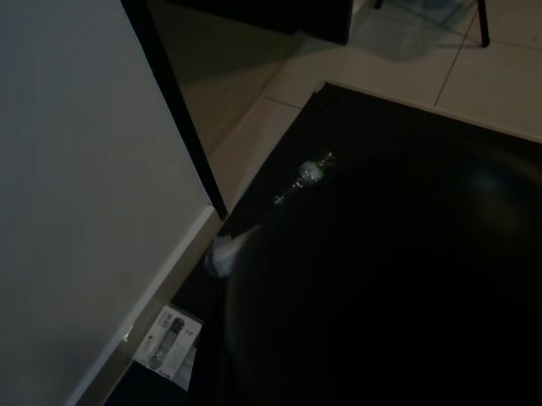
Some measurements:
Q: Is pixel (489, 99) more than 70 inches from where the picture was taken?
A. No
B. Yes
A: A
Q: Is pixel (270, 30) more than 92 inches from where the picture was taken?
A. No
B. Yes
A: A
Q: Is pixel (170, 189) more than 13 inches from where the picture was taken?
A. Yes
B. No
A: A
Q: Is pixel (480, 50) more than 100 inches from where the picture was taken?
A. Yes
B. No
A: B
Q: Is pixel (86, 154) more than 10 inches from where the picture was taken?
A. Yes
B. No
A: A
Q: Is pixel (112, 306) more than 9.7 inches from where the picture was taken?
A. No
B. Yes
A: B
